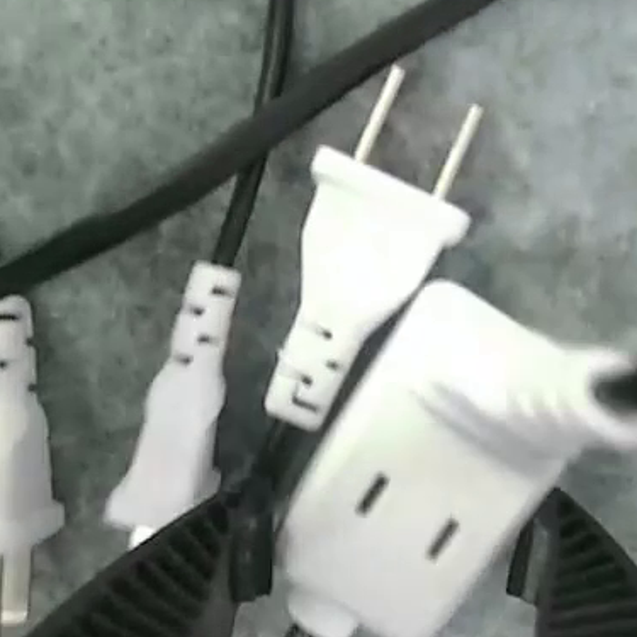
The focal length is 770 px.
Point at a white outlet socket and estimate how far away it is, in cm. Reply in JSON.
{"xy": [427, 466], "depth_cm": 11.7}
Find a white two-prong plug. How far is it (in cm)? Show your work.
Pixel: (367, 248)
Endpoints: (302, 238), (433, 264)
Size in the image = √((433 − 302)² + (264 − 238)²) = 134 px
Physical size ≈ 2.1 cm
Distance = focal length × physical size / size in the image = 770 × 2.1 / 134 = 12.1 cm
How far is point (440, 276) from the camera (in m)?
0.131
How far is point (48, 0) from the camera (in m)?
0.131
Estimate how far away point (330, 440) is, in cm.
12.1
